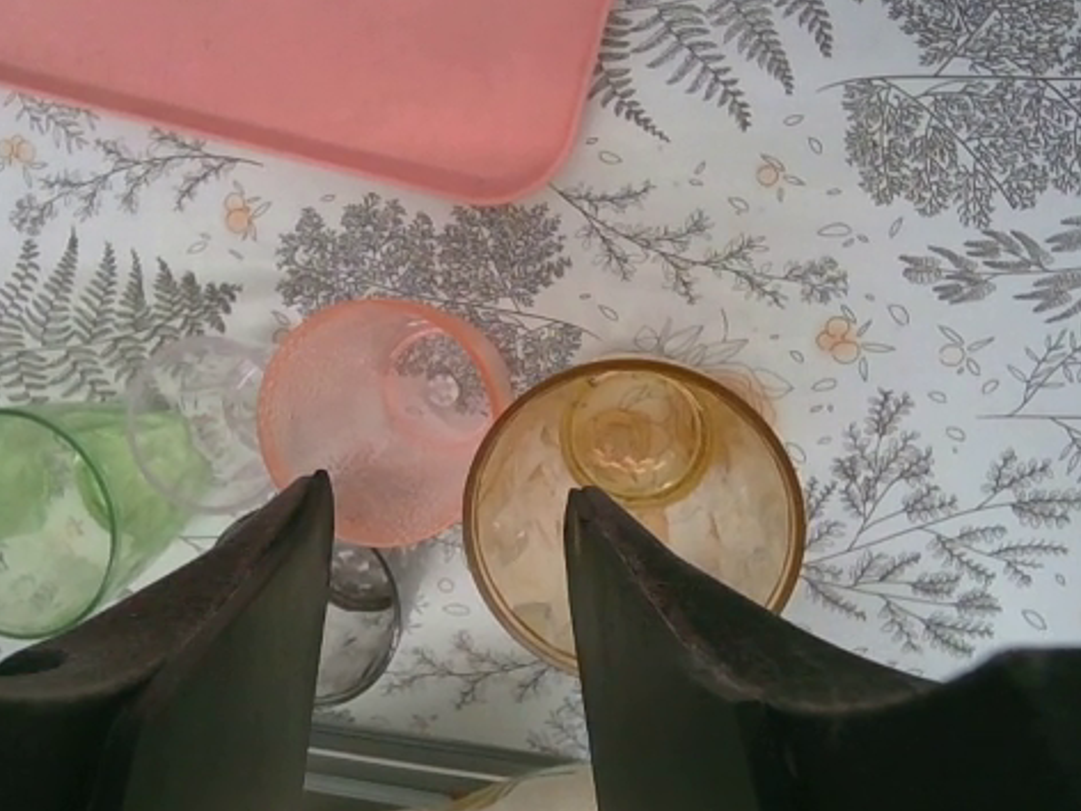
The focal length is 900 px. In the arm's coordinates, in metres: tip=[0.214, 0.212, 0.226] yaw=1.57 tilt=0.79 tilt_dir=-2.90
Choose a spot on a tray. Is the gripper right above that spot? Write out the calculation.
Tray: at (369, 8)
Going straight down, the gripper lands at: (525, 432)
Offset right in the image ≈ -0.085 m
Offset up in the image ≈ 0.145 m
Image right, in the arm's axes = (cos(yaw), sin(yaw)) = (cos(1.57), sin(1.57)) = (0.001, 1.000)
Image up, in the arm's axes = (-sin(yaw), cos(yaw)) = (-1.000, 0.001)
Move = offset right * image right + offset up * image up = -0.085 * (0.001, 1.000) + 0.145 * (-1.000, 0.001) = (-0.145, -0.085) m
Target = tip + move = (0.214, 0.212) + (-0.145, -0.085) = (0.069, 0.127) m
Distance to move = sqrt((-0.145)^2 + (-0.085)^2) = 0.168 m
Lined up (within 0.02 m)? 0.168 >= 0.02, so no
